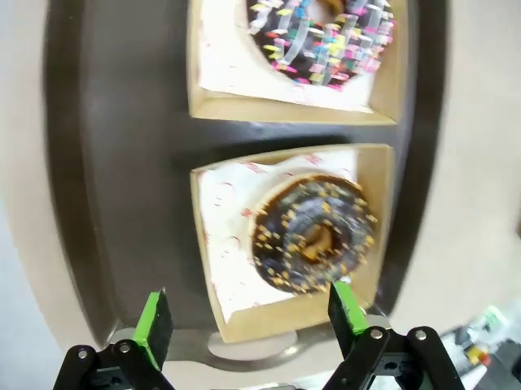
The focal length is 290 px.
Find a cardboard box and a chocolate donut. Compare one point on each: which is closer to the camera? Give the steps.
Cardboard box: at (301, 312), depth ≈ 23.6 cm
Chocolate donut: at (312, 231), depth ≈ 20.0 cm
Depths: 20.0 < 23.6
Answer: chocolate donut
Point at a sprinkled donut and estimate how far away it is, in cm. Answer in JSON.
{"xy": [313, 53], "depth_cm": 14.7}
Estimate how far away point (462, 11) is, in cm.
19.1
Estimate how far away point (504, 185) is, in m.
0.28
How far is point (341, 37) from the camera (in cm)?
14.4
